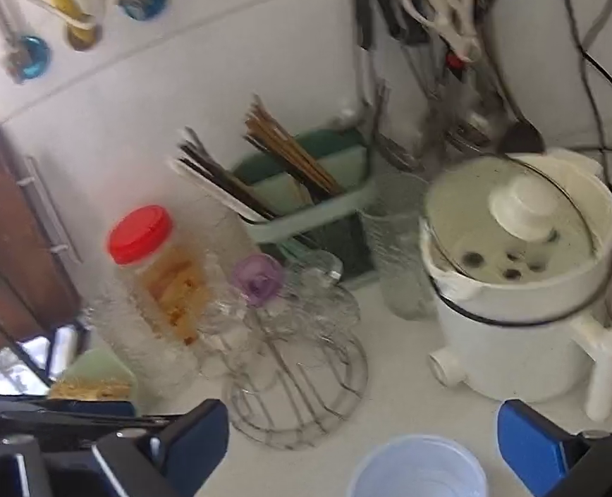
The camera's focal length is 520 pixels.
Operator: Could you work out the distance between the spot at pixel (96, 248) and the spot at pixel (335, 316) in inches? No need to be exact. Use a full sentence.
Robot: As the crow flies, the spot at pixel (96, 248) to the spot at pixel (335, 316) is 14 inches.
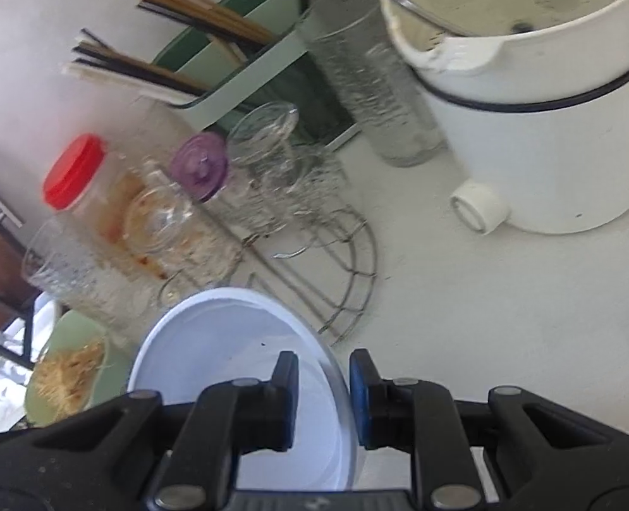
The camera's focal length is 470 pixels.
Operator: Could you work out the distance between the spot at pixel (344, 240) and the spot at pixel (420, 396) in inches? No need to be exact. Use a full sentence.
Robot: As the crow flies, the spot at pixel (344, 240) to the spot at pixel (420, 396) is 12 inches.
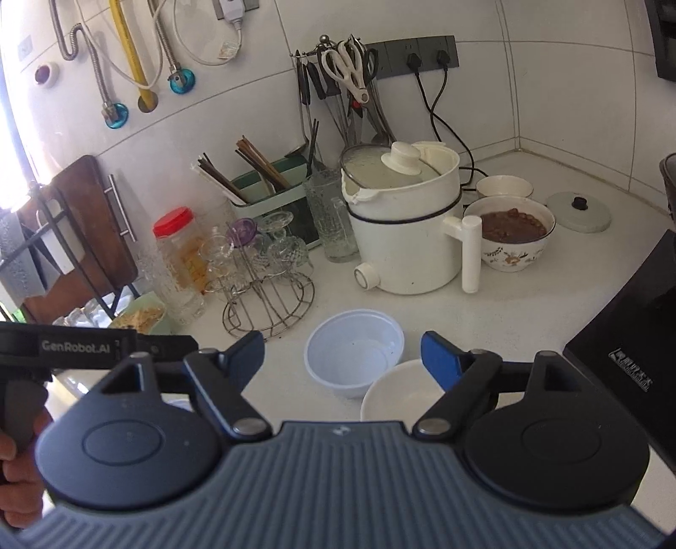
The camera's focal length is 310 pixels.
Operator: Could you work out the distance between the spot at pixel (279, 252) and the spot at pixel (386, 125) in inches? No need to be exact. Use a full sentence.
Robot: As the crow flies, the spot at pixel (279, 252) to the spot at pixel (386, 125) is 13 inches.
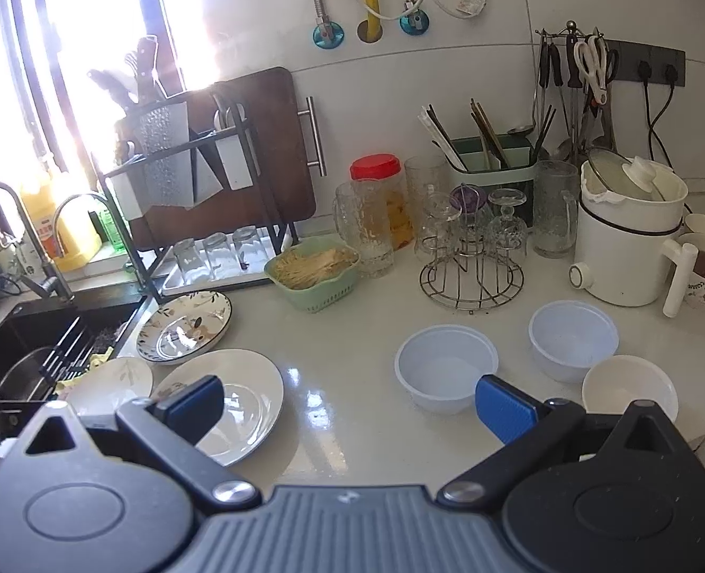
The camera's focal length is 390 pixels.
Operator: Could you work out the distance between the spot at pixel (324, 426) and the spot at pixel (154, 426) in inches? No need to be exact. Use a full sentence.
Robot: As the crow flies, the spot at pixel (324, 426) to the spot at pixel (154, 426) is 15 inches.
